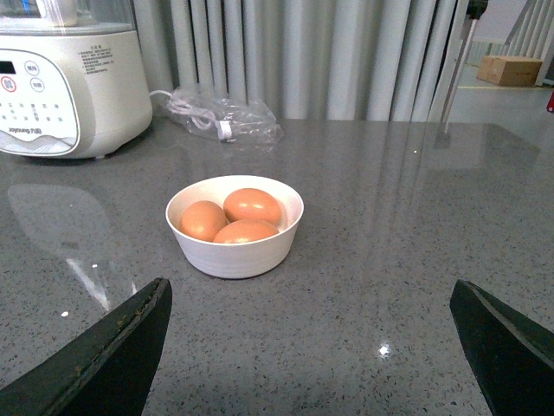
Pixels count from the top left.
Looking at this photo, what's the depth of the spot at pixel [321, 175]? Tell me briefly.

Somewhere near 18.6 inches.

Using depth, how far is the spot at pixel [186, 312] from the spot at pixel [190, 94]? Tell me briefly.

Around 19.2 inches, point to point.

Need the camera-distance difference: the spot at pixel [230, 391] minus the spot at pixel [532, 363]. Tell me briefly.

About 5.2 inches further away.

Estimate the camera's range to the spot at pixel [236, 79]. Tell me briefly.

The depth is 26.5 inches.

